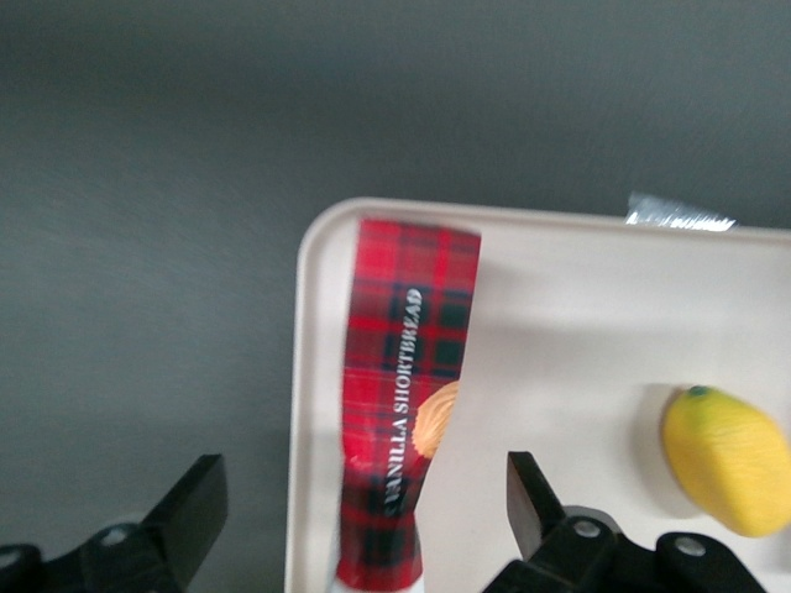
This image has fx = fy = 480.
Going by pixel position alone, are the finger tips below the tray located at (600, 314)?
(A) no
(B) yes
(B) yes
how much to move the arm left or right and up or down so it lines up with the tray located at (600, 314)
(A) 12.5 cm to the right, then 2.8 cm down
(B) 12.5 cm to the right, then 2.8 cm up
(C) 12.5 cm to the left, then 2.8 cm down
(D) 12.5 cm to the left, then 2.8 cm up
(B) 12.5 cm to the right, then 2.8 cm up
